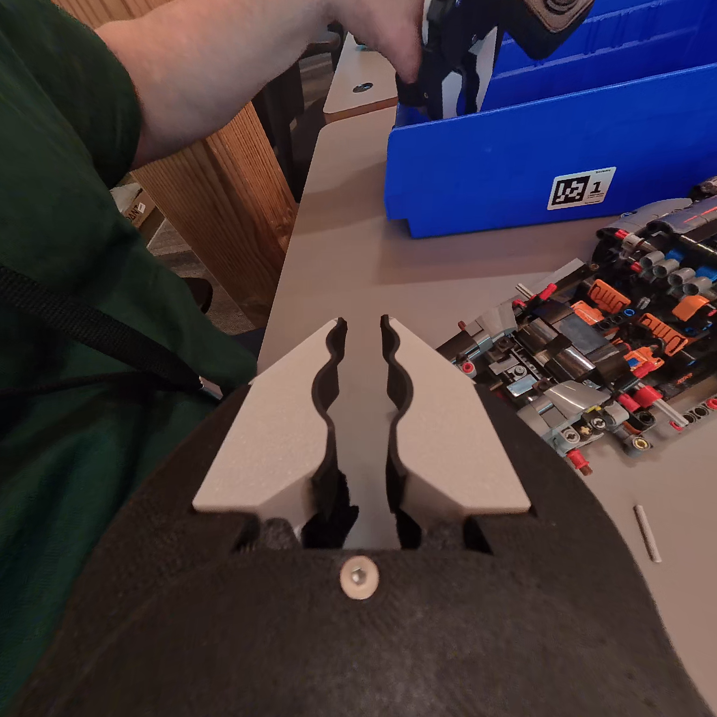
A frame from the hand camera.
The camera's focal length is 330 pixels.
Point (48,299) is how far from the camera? about 6.6 in
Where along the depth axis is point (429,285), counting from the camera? about 11.0 in
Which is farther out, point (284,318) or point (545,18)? point (284,318)
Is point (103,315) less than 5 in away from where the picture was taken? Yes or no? no
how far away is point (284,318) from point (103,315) about 5.4 in
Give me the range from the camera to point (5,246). about 6.6 in
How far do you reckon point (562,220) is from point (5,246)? about 14.9 in
